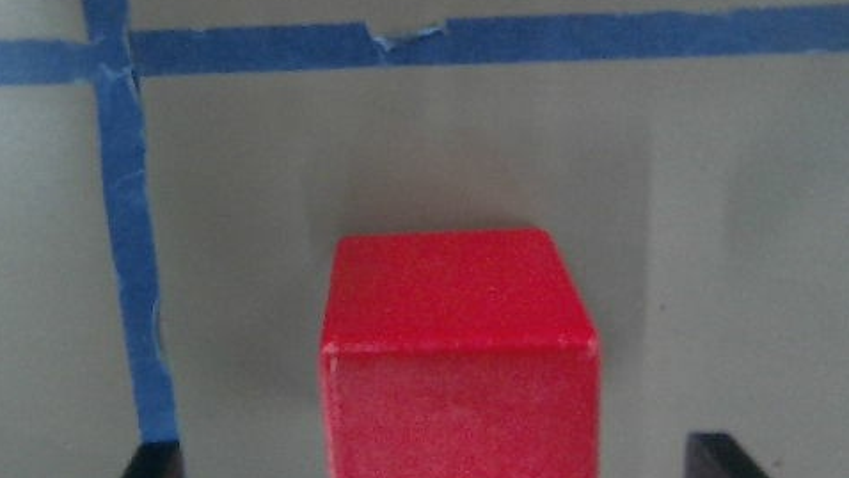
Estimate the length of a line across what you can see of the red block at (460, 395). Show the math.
Real size ≈ 4.8 cm
Endpoints: (324, 398), (598, 392)
Size in the image = √((598 - 324)² + (398 - 392)²) = 274 px
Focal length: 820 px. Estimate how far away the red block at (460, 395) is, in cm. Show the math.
Distance from the camera = focal length · real size / size in the image = 820 · 4.8 / 274 = 14.4 cm
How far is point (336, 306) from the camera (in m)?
0.158
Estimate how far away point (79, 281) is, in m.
0.203
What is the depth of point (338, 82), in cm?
18.6
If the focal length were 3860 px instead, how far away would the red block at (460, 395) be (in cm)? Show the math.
Distance from the camera = focal length · real size / size in the image = 3860 · 4.8 / 274 = 67.6 cm
